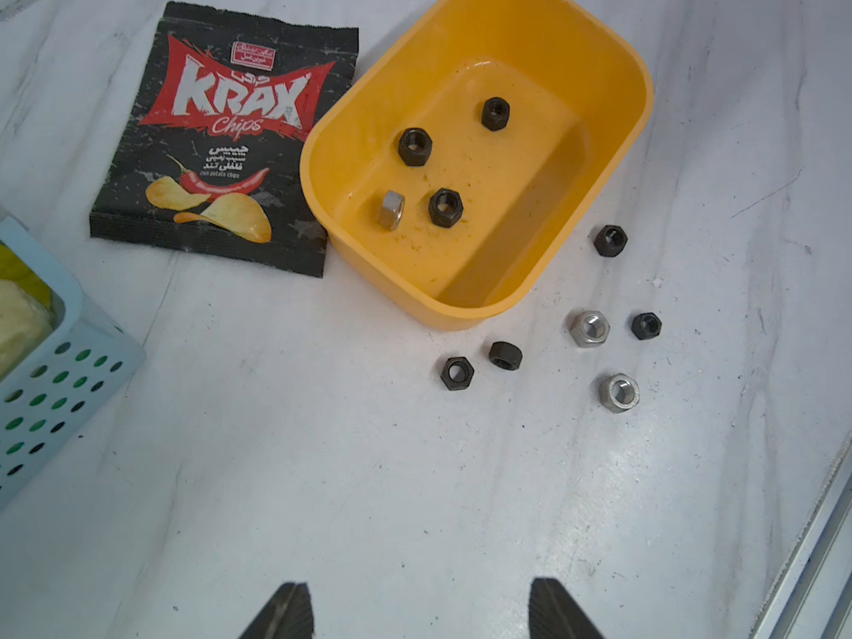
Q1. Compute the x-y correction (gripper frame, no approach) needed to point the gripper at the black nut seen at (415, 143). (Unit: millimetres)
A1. The alignment correction needed for the black nut seen at (415, 143) in the gripper's own frame is 9 millimetres to the right and 85 millimetres up.

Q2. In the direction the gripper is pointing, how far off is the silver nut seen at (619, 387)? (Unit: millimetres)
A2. About 202 millimetres along the axis.

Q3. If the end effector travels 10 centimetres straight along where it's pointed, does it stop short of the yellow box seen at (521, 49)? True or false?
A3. True.

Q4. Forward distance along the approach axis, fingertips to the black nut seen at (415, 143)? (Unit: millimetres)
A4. About 299 millimetres along the axis.

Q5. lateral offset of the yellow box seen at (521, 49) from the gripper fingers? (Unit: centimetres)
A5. Approximately 9.4 centimetres to the right.

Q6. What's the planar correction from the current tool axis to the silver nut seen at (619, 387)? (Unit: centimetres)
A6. It's 15.9 centimetres to the right and 6.6 centimetres down in the gripper's frame.

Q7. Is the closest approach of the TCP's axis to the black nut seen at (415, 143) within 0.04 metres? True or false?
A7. False.

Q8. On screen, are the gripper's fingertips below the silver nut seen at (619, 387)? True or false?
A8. True.

